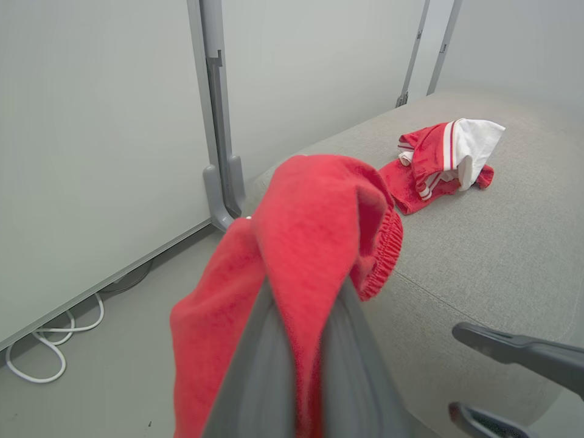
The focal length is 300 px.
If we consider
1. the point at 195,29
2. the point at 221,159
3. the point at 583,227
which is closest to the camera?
the point at 583,227

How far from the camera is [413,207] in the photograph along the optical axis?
43.6 centimetres

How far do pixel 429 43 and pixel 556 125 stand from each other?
0.672 metres

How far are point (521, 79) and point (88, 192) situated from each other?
4.638 feet

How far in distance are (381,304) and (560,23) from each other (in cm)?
119.9

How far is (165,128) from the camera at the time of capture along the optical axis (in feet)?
2.068

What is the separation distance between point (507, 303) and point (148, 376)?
2.091ft

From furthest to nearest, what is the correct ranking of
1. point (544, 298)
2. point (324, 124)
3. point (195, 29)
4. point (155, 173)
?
point (324, 124) > point (155, 173) > point (195, 29) > point (544, 298)

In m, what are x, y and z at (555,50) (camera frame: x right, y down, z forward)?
(0.915, -0.586, 0.919)

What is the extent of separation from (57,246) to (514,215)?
803 mm

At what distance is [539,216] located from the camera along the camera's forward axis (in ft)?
1.454

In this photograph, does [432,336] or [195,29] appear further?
[195,29]

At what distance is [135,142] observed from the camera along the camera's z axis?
0.599 metres

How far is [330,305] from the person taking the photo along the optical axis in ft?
0.238

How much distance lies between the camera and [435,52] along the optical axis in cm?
119.9

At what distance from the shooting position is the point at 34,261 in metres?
0.559

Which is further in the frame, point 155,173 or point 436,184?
point 155,173

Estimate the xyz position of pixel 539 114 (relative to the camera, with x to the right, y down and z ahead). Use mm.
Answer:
(745, -314, 817)

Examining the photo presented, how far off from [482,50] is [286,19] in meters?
0.865

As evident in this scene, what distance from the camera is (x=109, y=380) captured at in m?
0.600

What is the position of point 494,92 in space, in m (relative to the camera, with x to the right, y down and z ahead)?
(0.749, -0.469, 1.020)

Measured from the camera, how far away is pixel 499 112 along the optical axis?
802 millimetres

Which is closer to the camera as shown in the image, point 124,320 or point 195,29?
point 195,29
